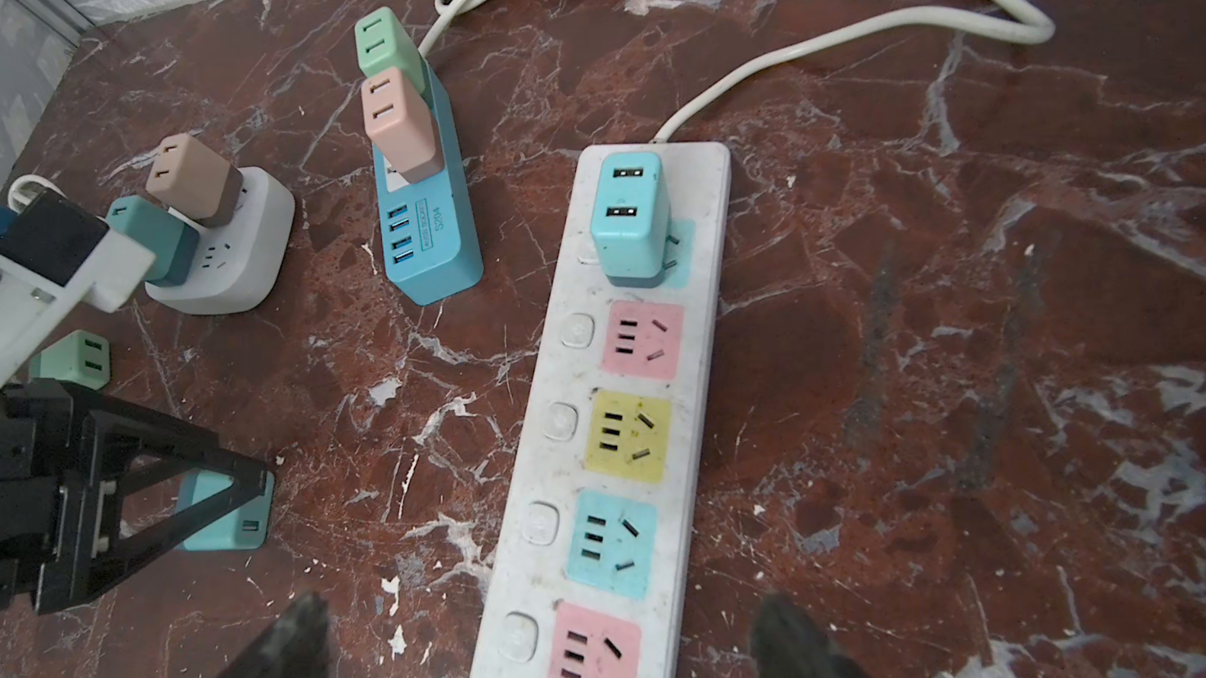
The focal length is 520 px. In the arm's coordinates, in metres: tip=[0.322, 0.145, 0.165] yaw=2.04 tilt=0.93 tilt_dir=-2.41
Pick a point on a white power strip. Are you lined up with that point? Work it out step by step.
White power strip: at (612, 417)
Going straight down, the gripper lands at: (636, 589)
Error right in the picture ≈ -0.005 m
Error up in the picture ≈ 0.065 m
Picture right, in the arm's axes = (cos(yaw), sin(yaw)) = (cos(2.04), sin(2.04)) = (-0.452, 0.892)
Picture up, in the arm's axes = (-sin(yaw), cos(yaw)) = (-0.892, -0.452)
Move = error right × picture right + error up × picture up = -0.005 × (-0.452, 0.892) + 0.065 × (-0.892, -0.452) = (-0.056, -0.034) m
Goal = tip + move = (0.322, 0.145) + (-0.056, -0.034) = (0.266, 0.111) m
Distance to move = √((-0.056)² + (-0.034)²) = 0.066 m
Lined up (within 0.02 m)? 0.066 ≥ 0.02, so no
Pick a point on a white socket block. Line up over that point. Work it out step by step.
White socket block: at (226, 242)
Going straight down, the gripper lands at: (636, 589)
Error right in the picture ≈ -0.263 m
Error up in the picture ≈ 0.203 m
Picture right, in the arm's axes = (cos(yaw), sin(yaw)) = (cos(2.04), sin(2.04)) = (-0.452, 0.892)
Picture up, in the arm's axes = (-sin(yaw), cos(yaw)) = (-0.892, -0.452)
Move = error right × picture right + error up × picture up = -0.263 × (-0.452, 0.892) + 0.203 × (-0.892, -0.452) = (-0.062, -0.326) m
Goal = tip + move = (0.322, 0.145) + (-0.062, -0.326) = (0.260, -0.181) m
Distance to move = √((-0.062)² + (-0.326)²) = 0.332 m
Lined up before moving (within 0.02 m)? 0.332 ≥ 0.02, so no
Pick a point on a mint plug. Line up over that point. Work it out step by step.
Mint plug: at (75, 358)
Going straight down, the gripper lands at: (636, 589)
Error right in the picture ≈ -0.395 m
Error up in the picture ≈ 0.142 m
Picture right, in the arm's axes = (cos(yaw), sin(yaw)) = (cos(2.04), sin(2.04)) = (-0.452, 0.892)
Picture up, in the arm's axes = (-sin(yaw), cos(yaw)) = (-0.892, -0.452)
Move = error right × picture right + error up × picture up = -0.395 × (-0.452, 0.892) + 0.142 × (-0.892, -0.452) = (0.052, -0.417) m
Goal = tip + move = (0.322, 0.145) + (0.052, -0.417) = (0.374, -0.272) m
Distance to move = √(0.052² + (-0.417)²) = 0.420 m
Lined up before moving (within 0.02 m)? 0.420 ≥ 0.02, so no
